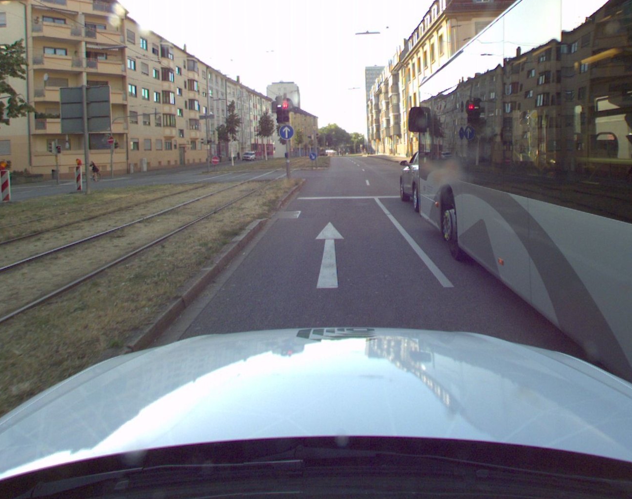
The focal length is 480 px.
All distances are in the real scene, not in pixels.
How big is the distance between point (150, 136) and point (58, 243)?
4707 cm

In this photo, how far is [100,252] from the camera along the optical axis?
7.90 m

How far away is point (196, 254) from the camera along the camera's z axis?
691cm

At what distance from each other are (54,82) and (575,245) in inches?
1914

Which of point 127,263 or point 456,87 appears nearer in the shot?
point 456,87

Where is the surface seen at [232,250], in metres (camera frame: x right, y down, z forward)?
(-1.21, -0.02, 7.12)

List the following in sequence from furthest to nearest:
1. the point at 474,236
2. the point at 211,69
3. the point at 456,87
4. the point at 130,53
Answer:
the point at 211,69
the point at 130,53
the point at 456,87
the point at 474,236

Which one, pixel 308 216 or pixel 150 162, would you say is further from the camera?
pixel 150 162

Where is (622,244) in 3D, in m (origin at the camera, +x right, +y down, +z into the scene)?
(1.62, -0.03, 2.53)

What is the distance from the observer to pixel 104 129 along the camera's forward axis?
61.2 feet

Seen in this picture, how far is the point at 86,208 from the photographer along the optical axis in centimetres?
1446

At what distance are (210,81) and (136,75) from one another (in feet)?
94.4

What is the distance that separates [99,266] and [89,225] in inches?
201

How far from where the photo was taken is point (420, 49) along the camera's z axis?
146 ft

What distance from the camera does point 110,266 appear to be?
6.76m

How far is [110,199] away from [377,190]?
9732 millimetres

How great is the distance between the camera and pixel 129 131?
45391mm

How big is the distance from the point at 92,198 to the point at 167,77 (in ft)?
142

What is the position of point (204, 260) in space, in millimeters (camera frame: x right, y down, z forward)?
(-1438, 104, 6371)

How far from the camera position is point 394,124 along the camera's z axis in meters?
63.0

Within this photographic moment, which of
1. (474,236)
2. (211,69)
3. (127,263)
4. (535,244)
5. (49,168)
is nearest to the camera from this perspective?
(535,244)

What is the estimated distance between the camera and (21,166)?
41.5 meters

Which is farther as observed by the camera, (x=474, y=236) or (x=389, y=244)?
(x=389, y=244)
